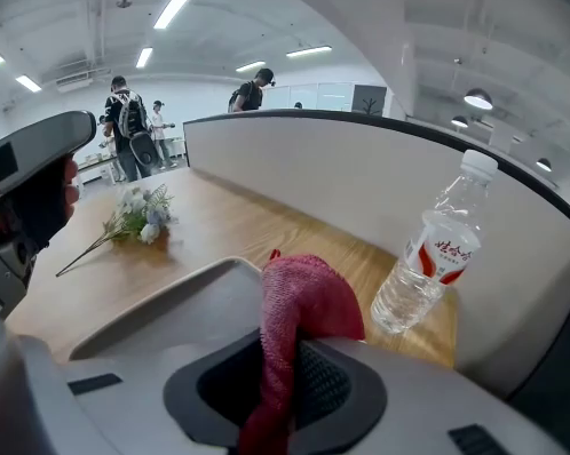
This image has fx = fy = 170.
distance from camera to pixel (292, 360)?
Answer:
about 7.8 centimetres
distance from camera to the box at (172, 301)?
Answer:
about 12.9 centimetres
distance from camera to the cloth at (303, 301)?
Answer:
about 9.0 centimetres
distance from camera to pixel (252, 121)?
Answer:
about 47.4 centimetres
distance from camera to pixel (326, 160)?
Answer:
about 37.5 centimetres
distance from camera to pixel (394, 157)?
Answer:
about 27.8 centimetres
